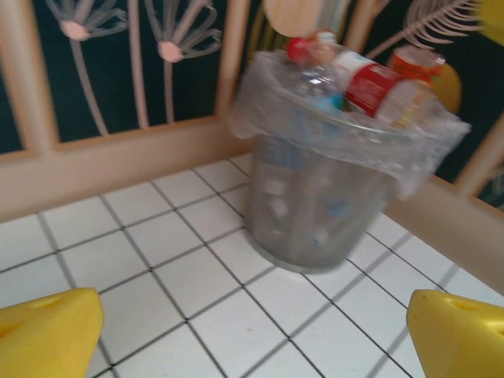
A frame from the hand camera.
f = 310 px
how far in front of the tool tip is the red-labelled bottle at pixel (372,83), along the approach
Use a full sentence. The forward distance from the fingertips along the gripper's axis to the red-labelled bottle at pixel (372,83) is 30.9 cm.
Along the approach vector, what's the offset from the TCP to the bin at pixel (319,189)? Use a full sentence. For the fingertips to be even with the bin at pixel (319,189), the arm must advance 29.7 cm.
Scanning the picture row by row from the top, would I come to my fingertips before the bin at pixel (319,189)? No.
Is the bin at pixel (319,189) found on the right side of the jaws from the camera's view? Yes
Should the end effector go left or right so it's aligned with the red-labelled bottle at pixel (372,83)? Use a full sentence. Relative to my fingers, the red-labelled bottle at pixel (372,83) is on my right.
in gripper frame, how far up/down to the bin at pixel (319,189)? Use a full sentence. The up/down move of the end effector in its own frame that lines it up with the bin at pixel (319,189) is 10.7 cm down.
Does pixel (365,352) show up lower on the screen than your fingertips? Yes.
